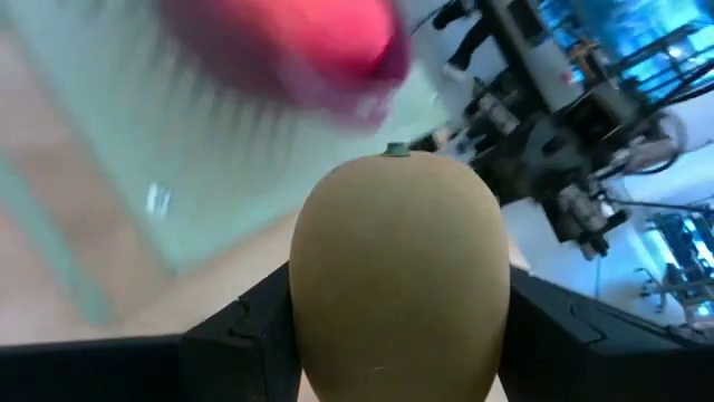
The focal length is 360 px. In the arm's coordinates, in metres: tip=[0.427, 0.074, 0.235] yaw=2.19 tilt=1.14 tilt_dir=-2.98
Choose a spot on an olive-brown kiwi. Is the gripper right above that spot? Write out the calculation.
Olive-brown kiwi: at (399, 278)
Spot straight below the gripper: (258, 324)
Offset right in the image: about -0.027 m (as if seen from straight overhead; perspective puts the point's pixel right of the landing spot)
Offset up in the image: about -0.019 m (as if seen from straight overhead; perspective puts the point's pixel above the landing spot)
Image right, in the arm's axes = (cos(yaw), sin(yaw)) = (cos(2.19), sin(2.19)) = (-0.580, 0.814)
Image up, in the arm's axes = (-sin(yaw), cos(yaw)) = (-0.814, -0.580)
Move = offset right * image right + offset up * image up = -0.027 * (-0.580, 0.814) + (-0.019) * (-0.814, -0.580) = (0.031, -0.011) m
Target = tip + move = (0.427, 0.074) + (0.031, -0.011) = (0.458, 0.063) m
Length of the move = sqrt(0.031^2 + (-0.011)^2) = 0.033 m
Lined up (within 0.02 m)? 0.033 >= 0.02, so no
